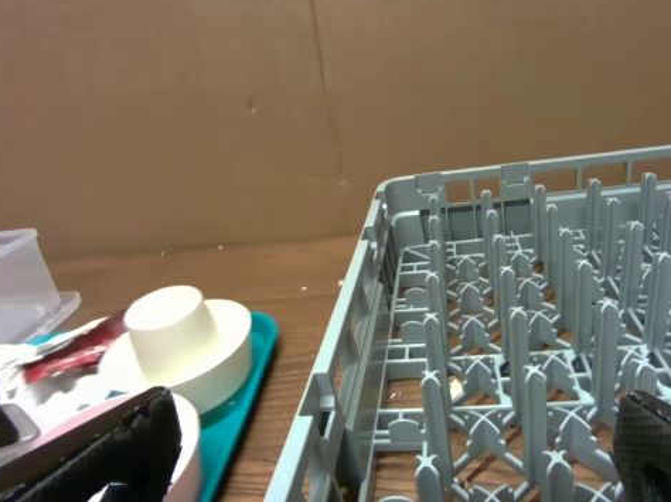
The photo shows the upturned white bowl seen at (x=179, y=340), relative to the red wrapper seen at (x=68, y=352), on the right.
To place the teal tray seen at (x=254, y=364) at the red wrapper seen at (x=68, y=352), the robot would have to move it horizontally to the left in the image.
